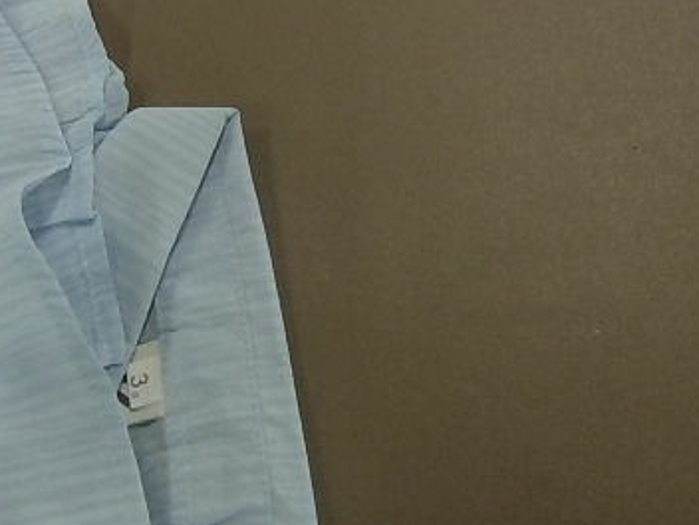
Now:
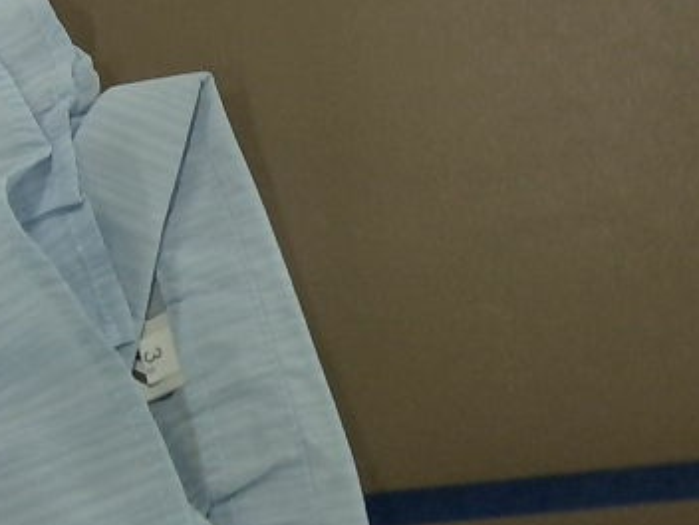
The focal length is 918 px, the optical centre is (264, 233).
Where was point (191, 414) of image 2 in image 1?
[167, 446]
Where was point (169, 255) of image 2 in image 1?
[170, 284]
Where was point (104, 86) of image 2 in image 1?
[132, 105]
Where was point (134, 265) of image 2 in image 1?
[134, 288]
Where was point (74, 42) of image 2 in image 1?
[109, 56]
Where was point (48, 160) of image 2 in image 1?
[67, 170]
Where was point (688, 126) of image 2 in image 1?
[692, 239]
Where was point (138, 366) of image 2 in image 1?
[123, 389]
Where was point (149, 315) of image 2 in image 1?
[142, 340]
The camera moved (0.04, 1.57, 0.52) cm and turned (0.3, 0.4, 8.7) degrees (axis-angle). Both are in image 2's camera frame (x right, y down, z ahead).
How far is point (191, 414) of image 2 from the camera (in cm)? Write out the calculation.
In image 1: (167, 446)
Lens distortion: small
Without the rotation = (167, 446) rotated by (-0.3, -0.4, -8.7) degrees = (194, 464)
Shift in y = 464 − 414 = 50 px
Pixels from centre = 464 − 233 = 231 px
Depth = (focal length × move down − pixels from centre × move ahead) ÷ shift = (918 × 1.57 − 231 × 0.52) ÷ 50 = (1441.26 − 120.12) ÷ 50 = 1321.14 ÷ 50 = 26.4 cm
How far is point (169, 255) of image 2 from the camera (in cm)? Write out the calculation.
In image 1: (170, 284)
Lens distortion: small
Without the rotation = (170, 284) rotated by (-0.3, -0.4, -8.7) degrees = (173, 303)
Shift in y = 303 − 255 = 48 px
Pixels from centre = 303 − 233 = 70 px
Depth = (focal length × move down − pixels from centre × move ahead) ÷ shift = (918 × 1.57 − 70 × 0.52) ÷ 48 = (1441.26 − 36.4) ÷ 48 = 1404.86 ÷ 48 = 29.3 cm
